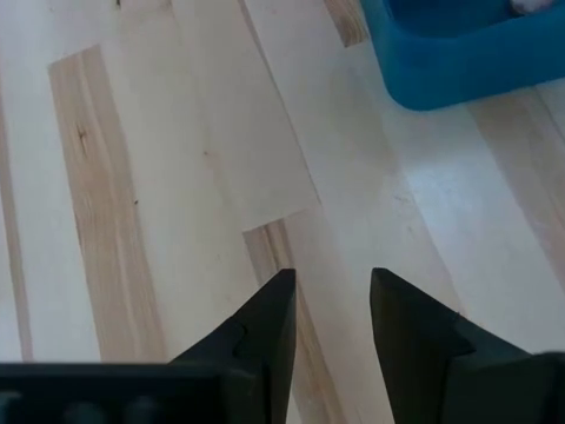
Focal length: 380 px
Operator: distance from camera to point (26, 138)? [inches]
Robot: 9
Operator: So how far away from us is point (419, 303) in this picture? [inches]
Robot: 3
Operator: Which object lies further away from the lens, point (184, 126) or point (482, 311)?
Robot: point (184, 126)
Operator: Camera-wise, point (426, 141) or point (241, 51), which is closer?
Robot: point (426, 141)
